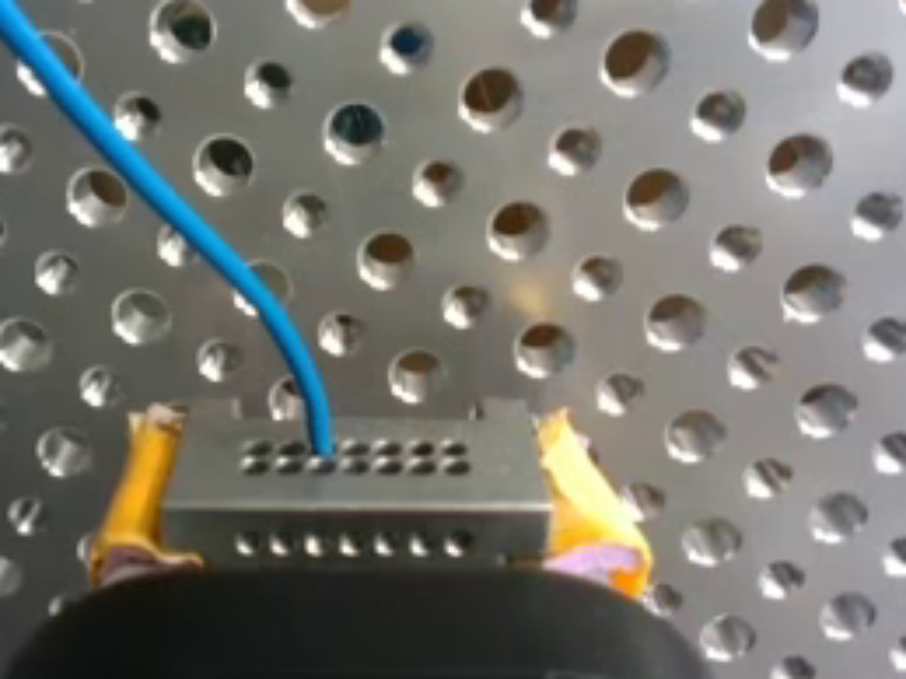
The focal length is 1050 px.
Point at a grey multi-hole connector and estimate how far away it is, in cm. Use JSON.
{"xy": [428, 495], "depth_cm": 11.2}
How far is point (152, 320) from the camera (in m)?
0.170
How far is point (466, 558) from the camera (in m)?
0.112
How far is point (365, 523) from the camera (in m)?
0.110
